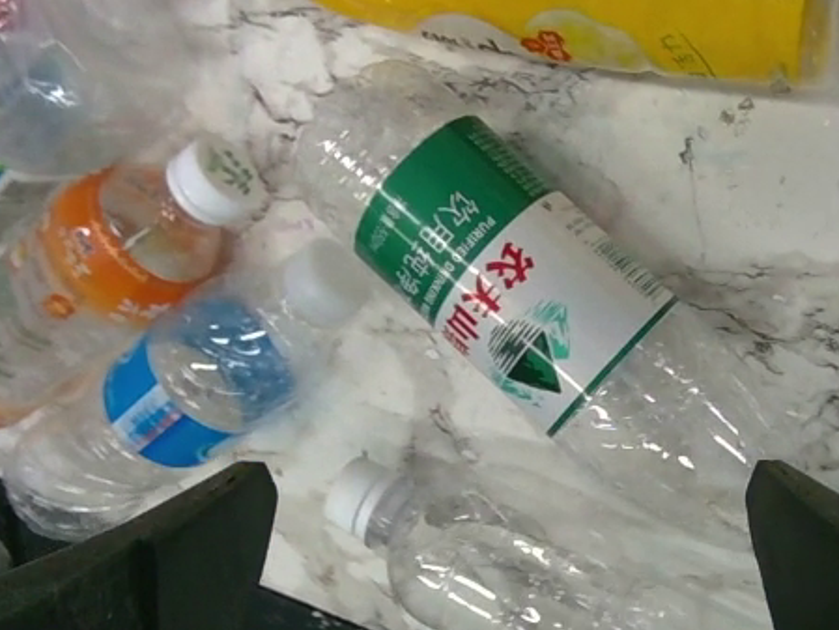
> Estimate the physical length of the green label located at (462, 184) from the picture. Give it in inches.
~2.3 in.
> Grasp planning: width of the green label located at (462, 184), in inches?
~1.5 in.
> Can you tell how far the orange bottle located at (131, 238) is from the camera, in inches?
~12.2 in.
